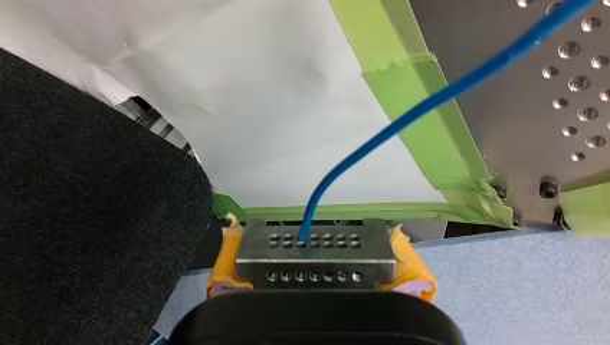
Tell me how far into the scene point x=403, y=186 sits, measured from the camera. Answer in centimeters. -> 32.6 cm
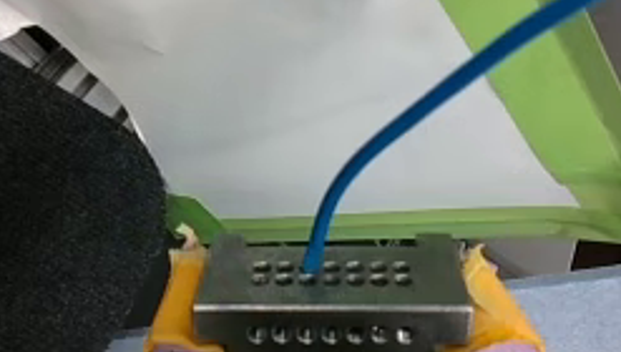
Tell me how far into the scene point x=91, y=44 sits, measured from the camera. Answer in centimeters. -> 41.3 cm
